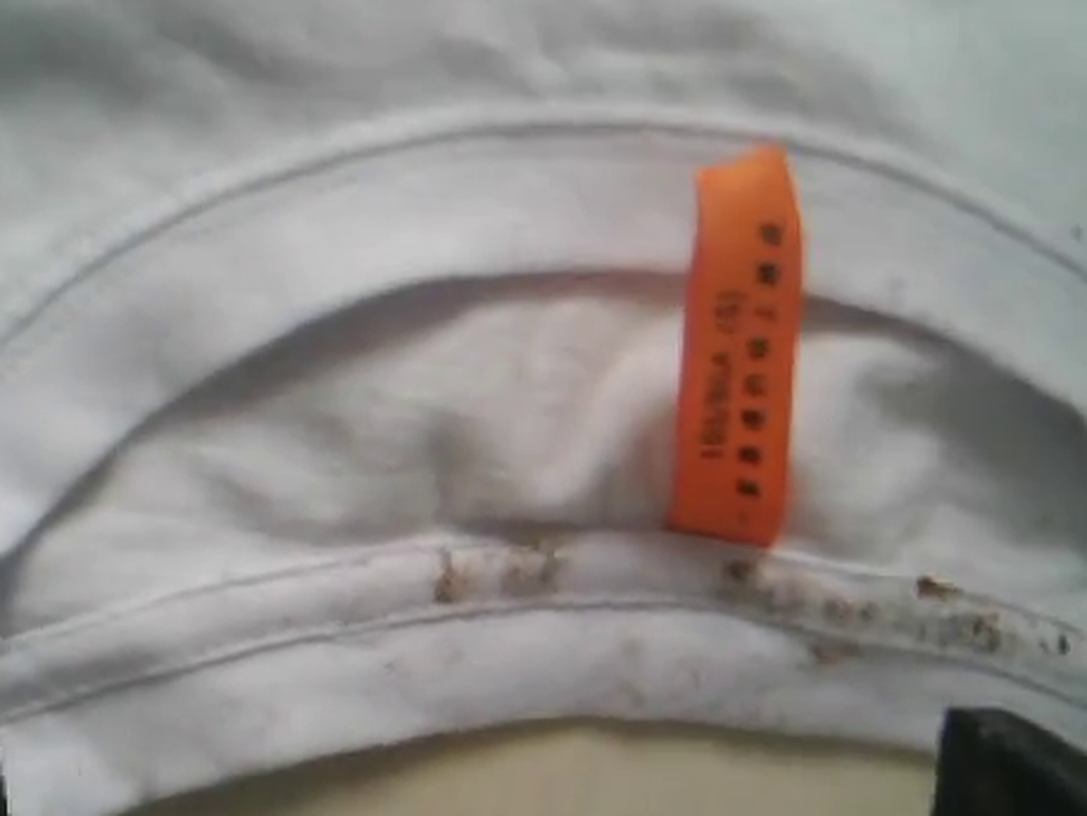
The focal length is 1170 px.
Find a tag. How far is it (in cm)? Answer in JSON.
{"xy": [743, 346], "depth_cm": 13.0}
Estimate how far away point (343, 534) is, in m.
0.142
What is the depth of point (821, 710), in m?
0.158
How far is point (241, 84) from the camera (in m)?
0.131
